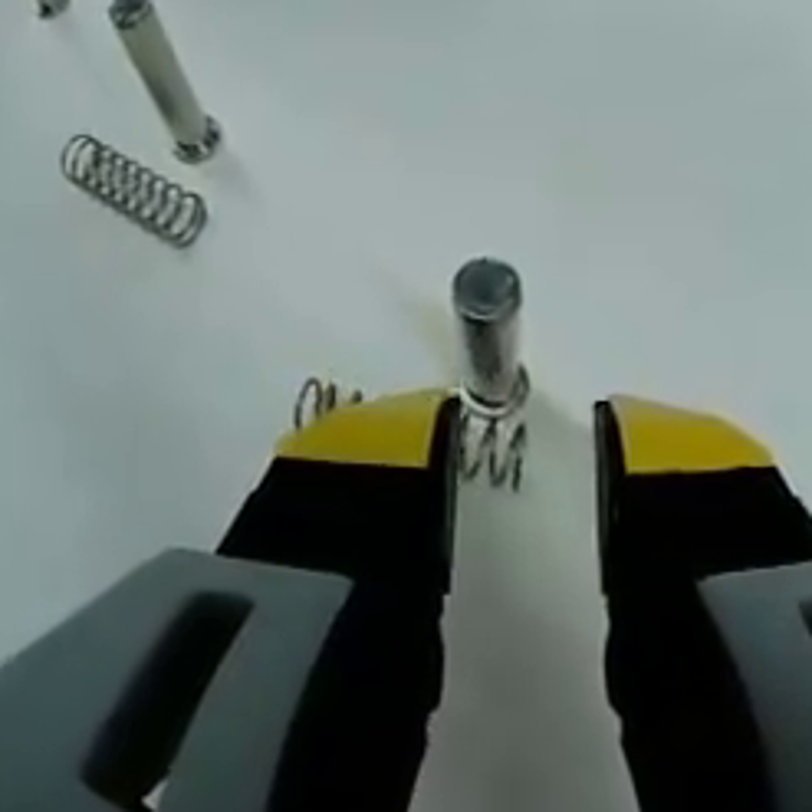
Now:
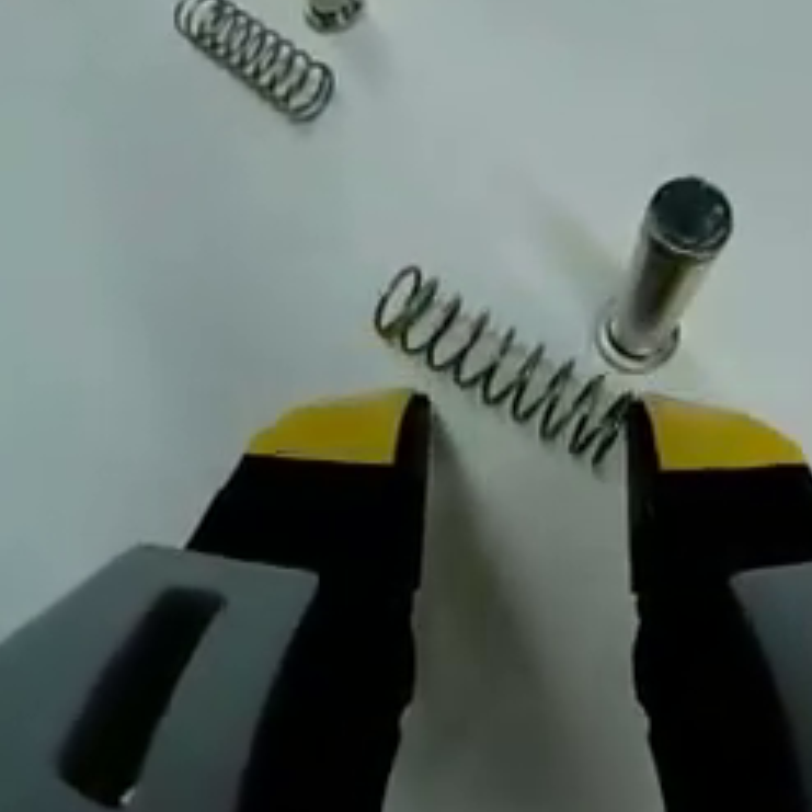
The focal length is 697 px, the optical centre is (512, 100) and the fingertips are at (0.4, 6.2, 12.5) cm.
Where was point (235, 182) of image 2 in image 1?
[134, 309]
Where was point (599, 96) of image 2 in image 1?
[436, 188]
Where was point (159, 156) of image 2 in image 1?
[65, 293]
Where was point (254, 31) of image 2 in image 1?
[131, 170]
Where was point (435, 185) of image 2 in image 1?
[306, 290]
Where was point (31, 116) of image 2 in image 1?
out of view
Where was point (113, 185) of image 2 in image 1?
[29, 324]
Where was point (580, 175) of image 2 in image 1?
[428, 257]
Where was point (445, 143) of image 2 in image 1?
[308, 251]
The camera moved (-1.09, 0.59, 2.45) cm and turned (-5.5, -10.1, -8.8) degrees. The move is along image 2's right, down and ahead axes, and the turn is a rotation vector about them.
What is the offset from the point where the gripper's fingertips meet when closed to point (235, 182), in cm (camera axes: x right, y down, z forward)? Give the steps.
Match in image 1: (134, 309)
Lens distortion: too large to triangulate
Depth by eye ≈ 16.0 cm
Right of the camera ≈ -6.8 cm
Down from the camera ≈ 2.0 cm
Offset = (right, down, depth) − fingertips = (-6.8, 2.0, 16.0) − (0.4, 6.2, 12.5) = (-7.2, -4.2, 3.5) cm
Would the fingertips close on that exact spot? no
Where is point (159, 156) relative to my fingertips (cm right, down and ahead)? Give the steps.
Match in image 1: (65, 293)
Lens distortion: too large to triangulate
Depth by eye ≈ 16.5 cm
Right of the camera ≈ -9.2 cm
Down from the camera ≈ 1.5 cm
Offset = (right, down, depth) − fingertips = (-9.2, 1.5, 16.5) − (0.4, 6.2, 12.5) = (-9.6, -4.7, 4.0) cm
Would the fingertips close on that exact spot? no
